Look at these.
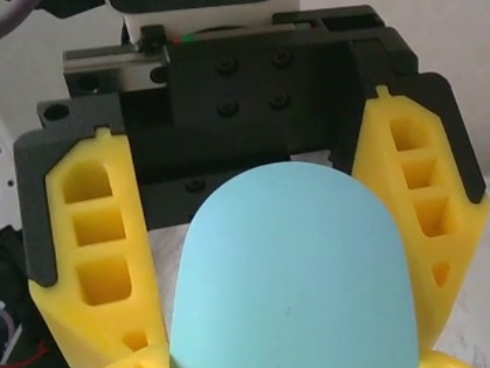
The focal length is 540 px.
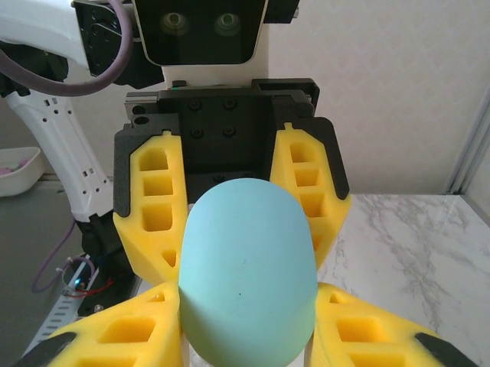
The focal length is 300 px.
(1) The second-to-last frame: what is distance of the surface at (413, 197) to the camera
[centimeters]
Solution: 12.9
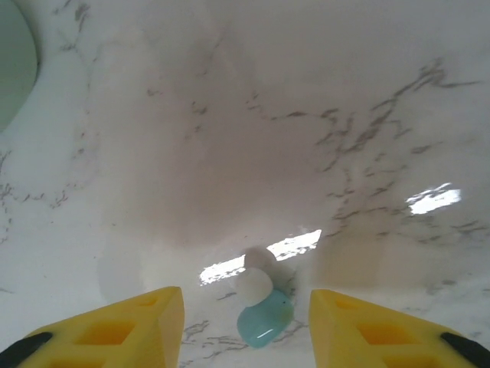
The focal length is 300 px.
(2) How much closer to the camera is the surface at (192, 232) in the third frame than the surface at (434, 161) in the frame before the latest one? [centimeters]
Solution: 66.2
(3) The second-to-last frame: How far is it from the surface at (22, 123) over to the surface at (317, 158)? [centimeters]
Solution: 91.7
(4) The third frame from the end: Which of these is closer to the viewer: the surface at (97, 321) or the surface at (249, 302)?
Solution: surface at (249, 302)
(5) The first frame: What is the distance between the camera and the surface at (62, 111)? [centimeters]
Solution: 14.3
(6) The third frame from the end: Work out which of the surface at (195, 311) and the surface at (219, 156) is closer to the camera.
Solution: surface at (195, 311)
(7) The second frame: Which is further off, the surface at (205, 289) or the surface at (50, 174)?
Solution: surface at (50, 174)
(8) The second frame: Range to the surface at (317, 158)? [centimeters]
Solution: 12.5
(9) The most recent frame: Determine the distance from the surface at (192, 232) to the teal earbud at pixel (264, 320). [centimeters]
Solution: 3.8
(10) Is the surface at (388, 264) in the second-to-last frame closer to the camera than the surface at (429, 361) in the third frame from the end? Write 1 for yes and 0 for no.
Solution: 0
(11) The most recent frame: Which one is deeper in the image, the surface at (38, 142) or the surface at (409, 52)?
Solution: surface at (38, 142)
